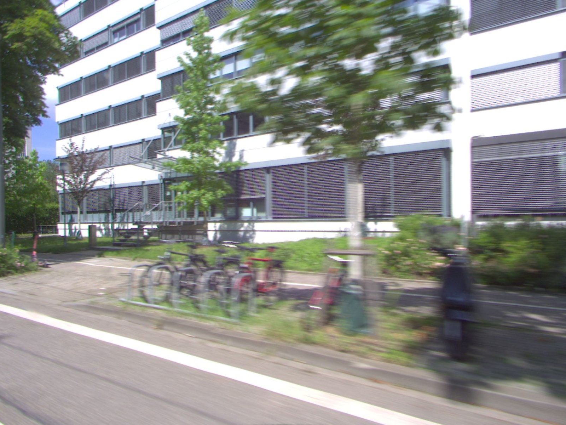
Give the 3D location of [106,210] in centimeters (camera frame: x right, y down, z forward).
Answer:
(-1442, -14, 2830)

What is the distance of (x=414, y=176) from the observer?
46.3 ft

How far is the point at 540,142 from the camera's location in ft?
43.4

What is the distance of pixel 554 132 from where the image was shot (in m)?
13.0

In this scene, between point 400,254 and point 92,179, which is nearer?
point 400,254

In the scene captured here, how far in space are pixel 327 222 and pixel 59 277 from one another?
416 inches

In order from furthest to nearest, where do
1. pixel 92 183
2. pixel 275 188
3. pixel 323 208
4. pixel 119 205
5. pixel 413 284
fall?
pixel 119 205 → pixel 92 183 → pixel 275 188 → pixel 323 208 → pixel 413 284

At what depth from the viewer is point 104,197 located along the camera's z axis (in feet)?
94.8

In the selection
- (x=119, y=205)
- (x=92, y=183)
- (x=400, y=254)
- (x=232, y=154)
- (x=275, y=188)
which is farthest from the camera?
(x=119, y=205)

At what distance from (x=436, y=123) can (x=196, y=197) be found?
442 inches

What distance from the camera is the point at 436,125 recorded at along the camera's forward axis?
506 cm

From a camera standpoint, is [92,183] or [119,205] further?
[119,205]

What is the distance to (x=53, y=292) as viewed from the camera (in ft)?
24.9

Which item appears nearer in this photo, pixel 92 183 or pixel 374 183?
pixel 374 183

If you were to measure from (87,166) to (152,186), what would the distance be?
4555 mm

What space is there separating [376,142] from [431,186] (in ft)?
33.9

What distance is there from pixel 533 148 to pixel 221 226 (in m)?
14.7

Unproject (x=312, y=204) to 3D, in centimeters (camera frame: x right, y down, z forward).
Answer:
(139, -37, 1654)

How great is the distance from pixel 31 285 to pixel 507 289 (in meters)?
10.8

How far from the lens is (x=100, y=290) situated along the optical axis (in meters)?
7.74

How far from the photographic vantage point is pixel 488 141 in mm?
14045

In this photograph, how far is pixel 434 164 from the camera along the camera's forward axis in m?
13.9

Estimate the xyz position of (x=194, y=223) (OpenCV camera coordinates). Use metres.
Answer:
(-4.84, 0.58, 19.04)
